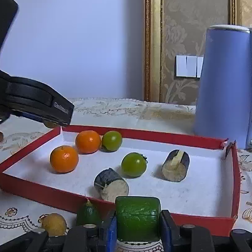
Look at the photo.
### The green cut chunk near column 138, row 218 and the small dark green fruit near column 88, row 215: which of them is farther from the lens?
The small dark green fruit.

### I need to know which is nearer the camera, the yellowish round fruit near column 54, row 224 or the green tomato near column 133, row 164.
The yellowish round fruit.

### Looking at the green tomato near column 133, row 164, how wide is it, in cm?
Around 3.6 centimeters.

